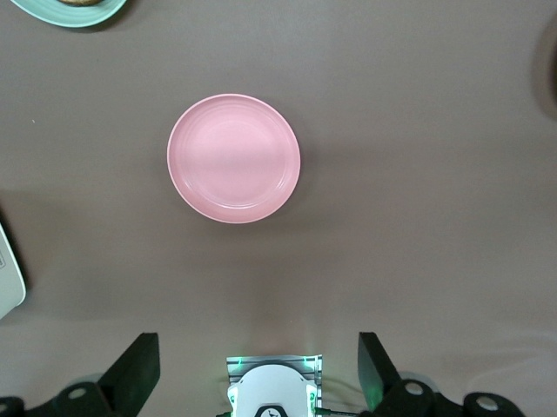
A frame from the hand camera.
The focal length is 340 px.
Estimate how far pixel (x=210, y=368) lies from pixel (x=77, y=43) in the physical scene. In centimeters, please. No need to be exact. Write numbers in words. sixty-two centimetres
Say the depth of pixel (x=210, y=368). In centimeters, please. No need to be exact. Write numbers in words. seventy centimetres
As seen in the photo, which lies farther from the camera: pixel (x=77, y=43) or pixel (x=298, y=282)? pixel (x=298, y=282)
